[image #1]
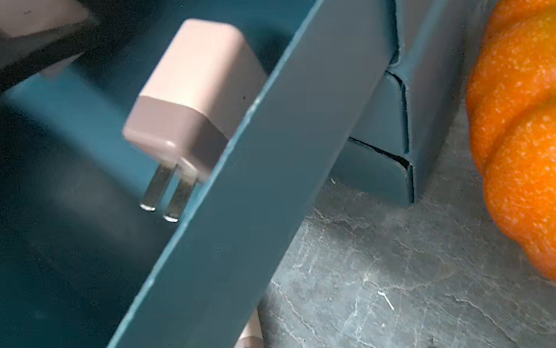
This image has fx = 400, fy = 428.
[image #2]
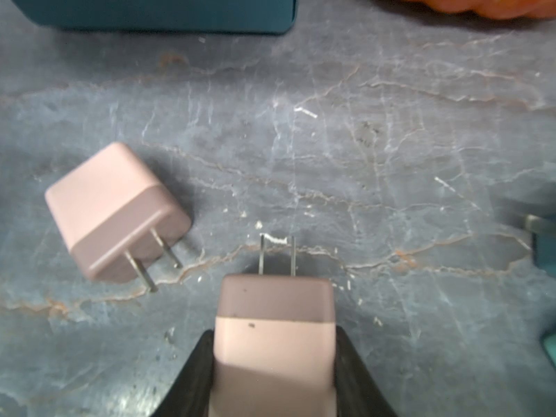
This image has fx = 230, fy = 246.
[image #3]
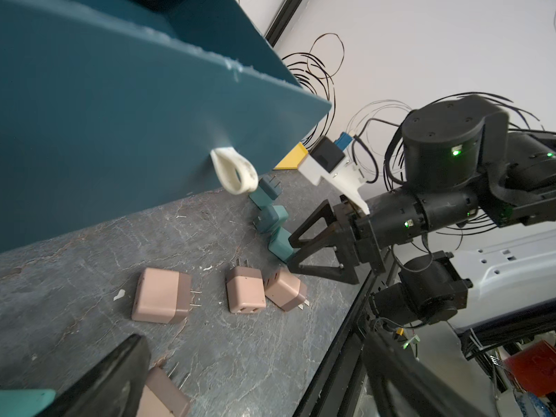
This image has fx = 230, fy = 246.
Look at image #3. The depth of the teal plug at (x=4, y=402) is 4.4 inches.
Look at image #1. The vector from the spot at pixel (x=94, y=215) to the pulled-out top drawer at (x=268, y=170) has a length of 3.9 inches.
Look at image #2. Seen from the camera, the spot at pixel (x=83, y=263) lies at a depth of 3.3 inches.
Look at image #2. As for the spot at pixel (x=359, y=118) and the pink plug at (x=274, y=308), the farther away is the spot at pixel (x=359, y=118).
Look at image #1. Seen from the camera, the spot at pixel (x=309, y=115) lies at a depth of 4.5 inches.
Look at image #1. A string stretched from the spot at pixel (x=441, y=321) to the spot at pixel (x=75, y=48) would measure 9.7 inches.
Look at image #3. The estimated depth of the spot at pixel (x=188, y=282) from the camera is 8.8 inches.
